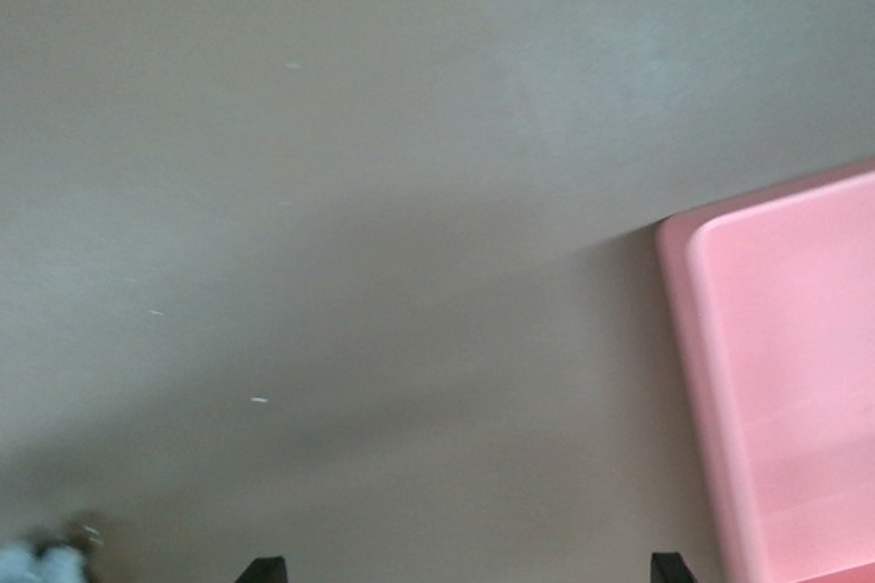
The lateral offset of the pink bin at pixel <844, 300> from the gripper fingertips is 0.236 metres right.
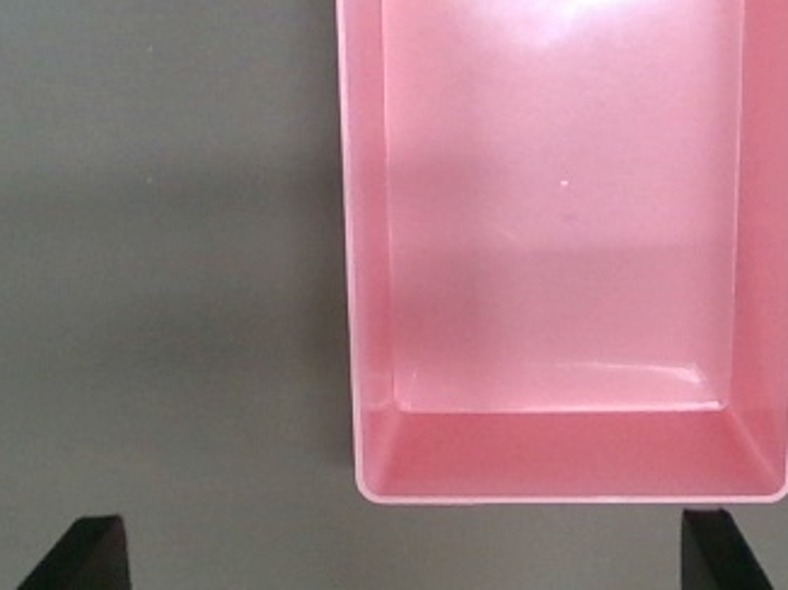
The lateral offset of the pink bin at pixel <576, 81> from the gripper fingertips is 0.081 metres right.
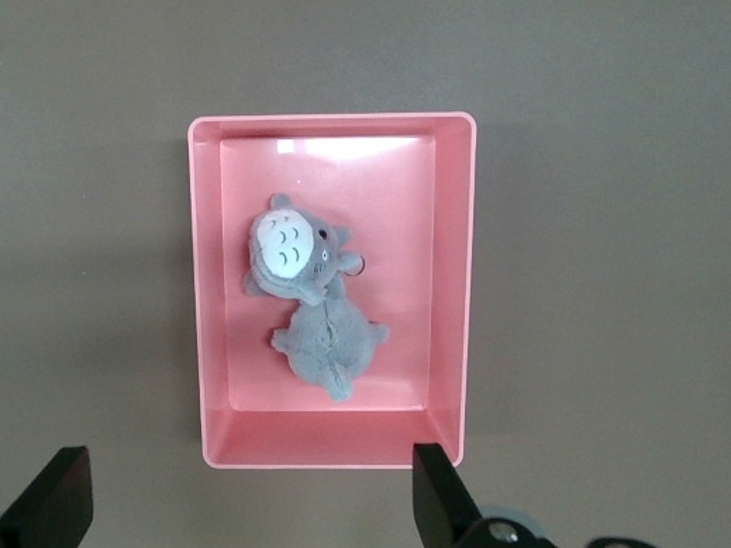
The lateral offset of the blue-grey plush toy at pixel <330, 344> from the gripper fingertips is 0.054 metres right.
